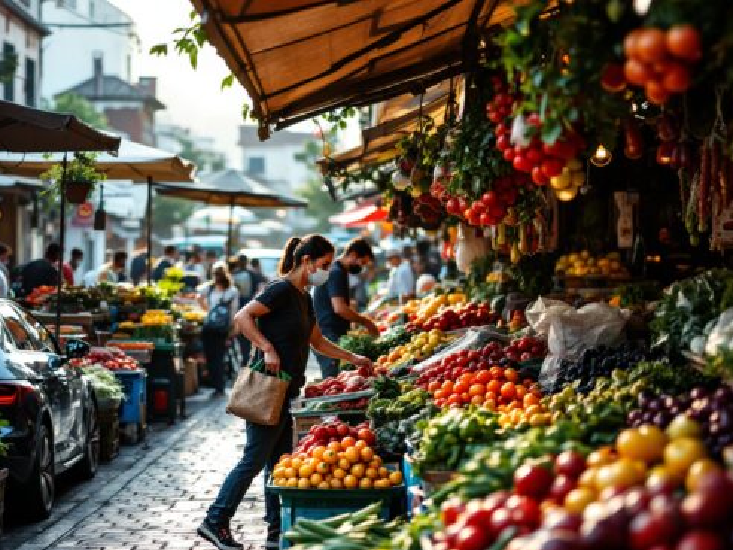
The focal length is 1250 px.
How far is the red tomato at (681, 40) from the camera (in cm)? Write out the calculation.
Edge pixels: (687, 24), (687, 61)
Physical size ~ 12.8 cm
Size in pixels = 61 - 24 = 37 px
Distance = focal length * physical size / size in pixels = 1250 * 12.8 / 37 = 432.4 cm
